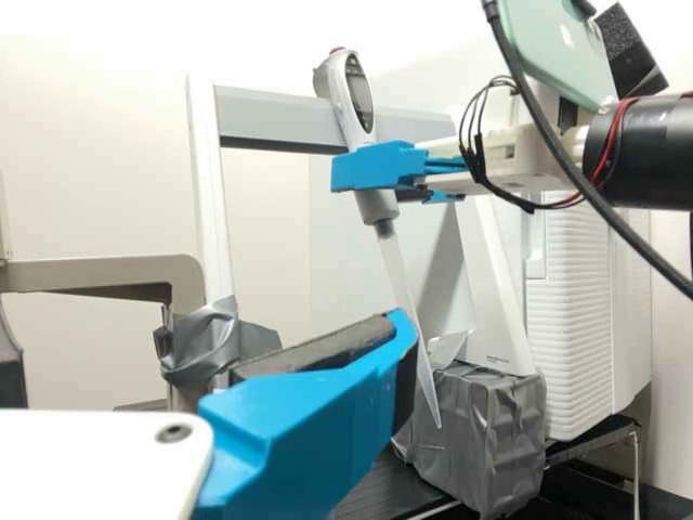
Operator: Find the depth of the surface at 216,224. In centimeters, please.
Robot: 35.8 cm
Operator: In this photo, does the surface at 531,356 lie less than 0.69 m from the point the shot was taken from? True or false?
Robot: true
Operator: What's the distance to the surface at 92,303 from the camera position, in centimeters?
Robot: 89.4 cm
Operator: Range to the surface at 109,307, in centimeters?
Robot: 90.7 cm
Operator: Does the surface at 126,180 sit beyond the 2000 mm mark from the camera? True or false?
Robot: false
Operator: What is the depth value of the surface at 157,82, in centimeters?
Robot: 91.6 cm
